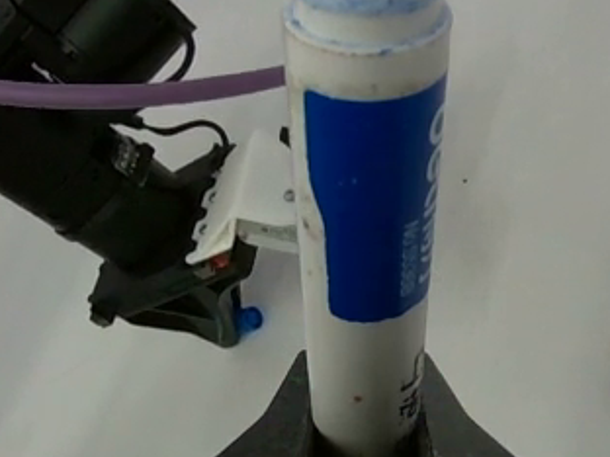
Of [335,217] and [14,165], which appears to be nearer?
[335,217]

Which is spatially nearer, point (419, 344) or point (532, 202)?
point (419, 344)

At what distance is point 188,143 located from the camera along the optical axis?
615mm

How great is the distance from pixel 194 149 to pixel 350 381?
1.734 feet

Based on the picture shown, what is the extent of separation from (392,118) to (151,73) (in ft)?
1.006

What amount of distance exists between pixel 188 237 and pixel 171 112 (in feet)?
0.952

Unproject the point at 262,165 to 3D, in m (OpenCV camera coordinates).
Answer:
(-0.019, -0.029, 0.359)

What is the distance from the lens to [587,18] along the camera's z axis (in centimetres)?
44.1

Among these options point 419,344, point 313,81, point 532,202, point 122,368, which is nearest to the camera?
point 313,81

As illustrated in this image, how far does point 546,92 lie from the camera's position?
0.433 m

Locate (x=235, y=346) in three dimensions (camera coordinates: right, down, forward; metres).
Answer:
(-0.043, 0.075, 0.484)

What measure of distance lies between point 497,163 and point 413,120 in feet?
1.242

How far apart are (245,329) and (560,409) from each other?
20.8cm

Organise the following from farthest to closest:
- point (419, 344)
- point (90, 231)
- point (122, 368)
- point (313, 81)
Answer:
point (122, 368) > point (90, 231) > point (419, 344) > point (313, 81)

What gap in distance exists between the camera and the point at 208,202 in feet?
1.266

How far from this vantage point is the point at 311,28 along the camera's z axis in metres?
0.063

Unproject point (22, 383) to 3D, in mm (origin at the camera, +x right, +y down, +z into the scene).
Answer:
(-214, 119, 598)

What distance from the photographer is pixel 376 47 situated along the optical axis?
6.2 centimetres

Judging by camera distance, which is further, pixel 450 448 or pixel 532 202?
pixel 532 202

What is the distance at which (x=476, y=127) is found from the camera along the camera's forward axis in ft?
1.480

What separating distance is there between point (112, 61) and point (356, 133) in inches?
11.63

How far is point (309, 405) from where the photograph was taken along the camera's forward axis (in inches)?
4.44

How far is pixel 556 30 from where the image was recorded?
450mm
